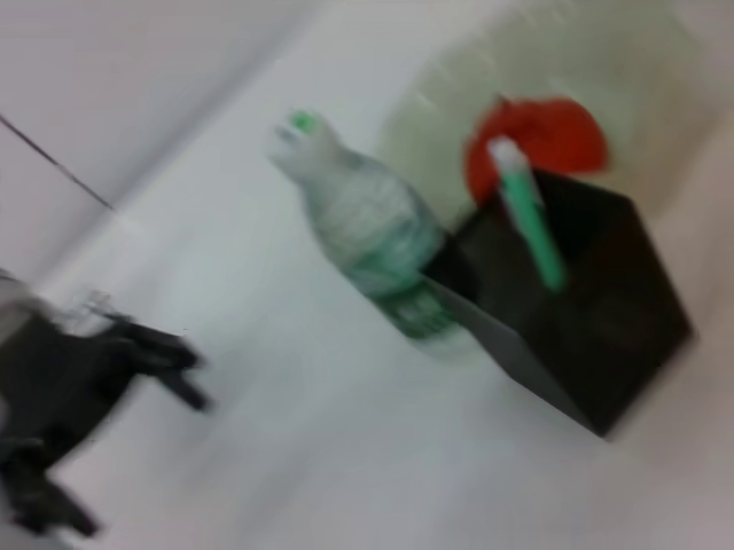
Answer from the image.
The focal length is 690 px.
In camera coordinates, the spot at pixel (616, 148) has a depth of 45.4 cm.
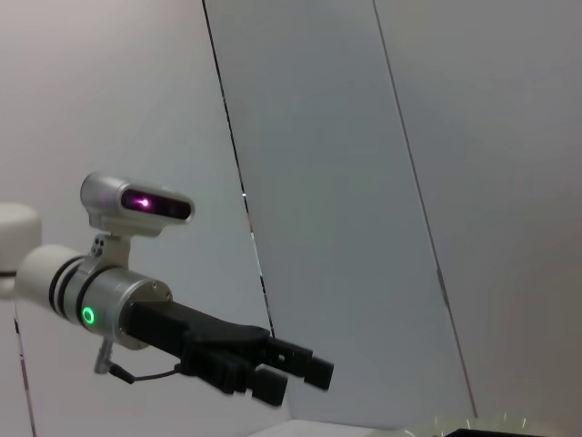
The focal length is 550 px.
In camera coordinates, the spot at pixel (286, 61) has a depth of 89.4 cm.
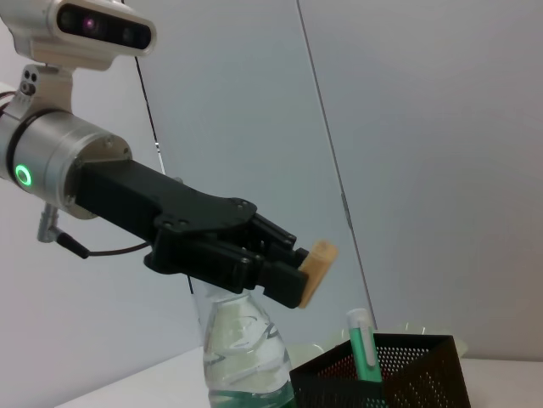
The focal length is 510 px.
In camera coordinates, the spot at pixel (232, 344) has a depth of 33.8 cm.
